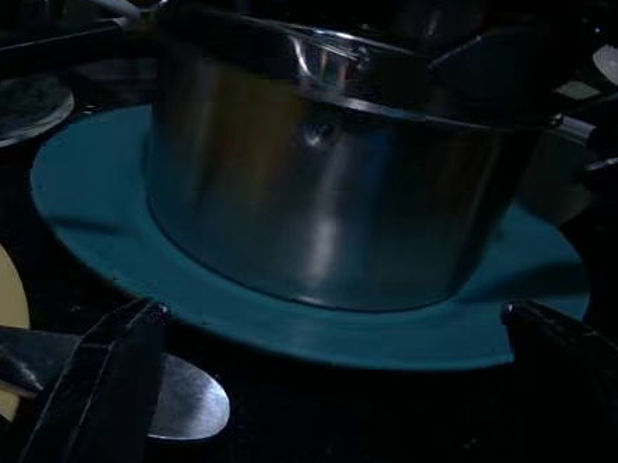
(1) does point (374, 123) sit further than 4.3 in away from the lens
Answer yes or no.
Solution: yes
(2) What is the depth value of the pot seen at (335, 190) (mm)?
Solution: I'd estimate 169 mm.
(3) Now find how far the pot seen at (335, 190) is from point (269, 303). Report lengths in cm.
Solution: Roughly 4.4 cm in a straight line.
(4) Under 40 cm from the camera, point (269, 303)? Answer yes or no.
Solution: yes
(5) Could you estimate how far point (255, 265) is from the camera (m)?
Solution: Looks like 0.185 m.
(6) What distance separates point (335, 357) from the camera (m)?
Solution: That's 0.147 m.
